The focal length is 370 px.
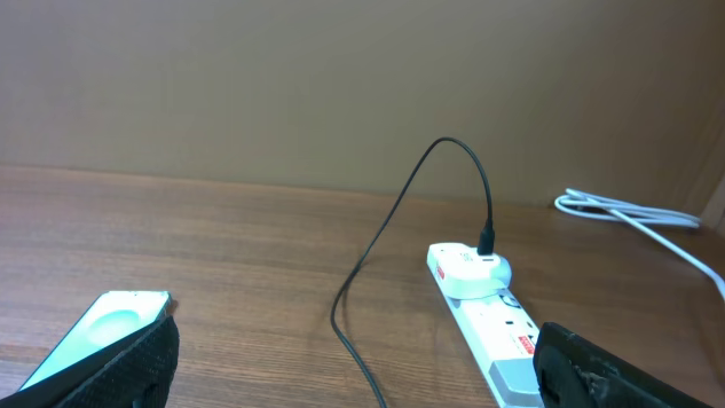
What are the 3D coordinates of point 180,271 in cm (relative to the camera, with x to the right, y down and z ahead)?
(-20.3, 7.5, 41.0)

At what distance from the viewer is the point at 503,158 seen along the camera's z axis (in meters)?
0.63

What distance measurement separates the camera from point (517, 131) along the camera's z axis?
2.003 feet

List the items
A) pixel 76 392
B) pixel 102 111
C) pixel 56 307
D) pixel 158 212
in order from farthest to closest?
pixel 102 111, pixel 158 212, pixel 56 307, pixel 76 392

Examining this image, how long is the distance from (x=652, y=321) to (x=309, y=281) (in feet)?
1.20

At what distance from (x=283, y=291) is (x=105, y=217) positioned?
0.30 meters

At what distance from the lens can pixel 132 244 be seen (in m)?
0.45

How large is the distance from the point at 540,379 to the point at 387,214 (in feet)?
1.57

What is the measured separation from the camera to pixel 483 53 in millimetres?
561

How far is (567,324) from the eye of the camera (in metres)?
0.38

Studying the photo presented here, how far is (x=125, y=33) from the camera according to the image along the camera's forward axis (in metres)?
0.56

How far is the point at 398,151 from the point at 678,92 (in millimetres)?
442

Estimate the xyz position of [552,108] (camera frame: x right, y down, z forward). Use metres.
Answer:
(0.303, -0.153, 0.593)

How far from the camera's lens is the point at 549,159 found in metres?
0.63

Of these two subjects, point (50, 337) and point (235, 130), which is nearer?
point (50, 337)

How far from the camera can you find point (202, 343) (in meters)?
0.32

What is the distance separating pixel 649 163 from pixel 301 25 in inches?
24.14

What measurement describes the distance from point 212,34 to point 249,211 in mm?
274

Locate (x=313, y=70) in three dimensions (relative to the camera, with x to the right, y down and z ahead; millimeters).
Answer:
(-77, -207, 575)

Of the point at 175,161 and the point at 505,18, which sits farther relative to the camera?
the point at 175,161

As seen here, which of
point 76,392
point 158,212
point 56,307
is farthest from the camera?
point 158,212

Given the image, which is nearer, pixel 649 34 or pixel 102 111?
pixel 649 34

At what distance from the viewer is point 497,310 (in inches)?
13.80
